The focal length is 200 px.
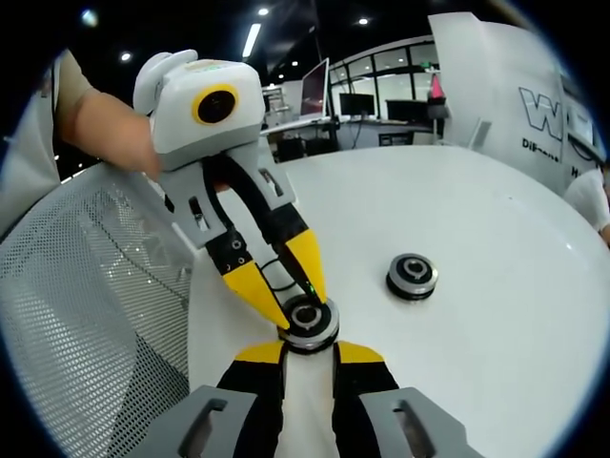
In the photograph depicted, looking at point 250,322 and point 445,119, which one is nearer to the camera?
point 250,322

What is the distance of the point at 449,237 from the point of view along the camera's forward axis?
19.8 cm

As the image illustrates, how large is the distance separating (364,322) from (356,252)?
0.080m

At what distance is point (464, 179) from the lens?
350 mm

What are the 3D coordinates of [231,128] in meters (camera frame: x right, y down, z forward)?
(-0.047, -0.070, 0.104)

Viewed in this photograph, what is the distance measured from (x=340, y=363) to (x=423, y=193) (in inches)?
12.60

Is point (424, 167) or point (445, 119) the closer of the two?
point (424, 167)

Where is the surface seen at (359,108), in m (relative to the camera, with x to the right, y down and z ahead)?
(0.685, -1.748, 2.153)

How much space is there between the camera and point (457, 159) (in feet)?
1.661

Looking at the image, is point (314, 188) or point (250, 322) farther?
point (314, 188)

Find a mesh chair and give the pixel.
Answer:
(96, 316)

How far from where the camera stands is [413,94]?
242.7cm

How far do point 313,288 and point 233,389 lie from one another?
0.078m

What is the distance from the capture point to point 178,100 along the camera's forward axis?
69 mm

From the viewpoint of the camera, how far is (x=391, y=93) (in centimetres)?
280.8

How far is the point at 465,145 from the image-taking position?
1.554 metres

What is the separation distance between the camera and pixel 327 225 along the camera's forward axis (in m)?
0.244

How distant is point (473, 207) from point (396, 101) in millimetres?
3418
